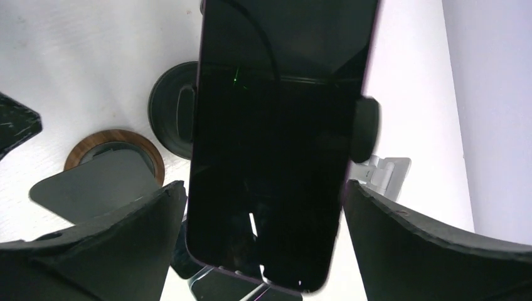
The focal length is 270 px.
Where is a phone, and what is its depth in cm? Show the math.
Location: (285, 48)
Edge pixels: (194, 120), (348, 148)
Size in pixels = √((348 - 194)² + (148 - 120)²) = 157 px
Actual size ≈ 6.6 cm
Depth = focal length · actual size / size in pixels = 270 · 6.6 / 157 = 11.4 cm
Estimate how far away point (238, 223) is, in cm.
12.4
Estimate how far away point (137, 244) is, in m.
0.095
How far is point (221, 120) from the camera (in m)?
0.116
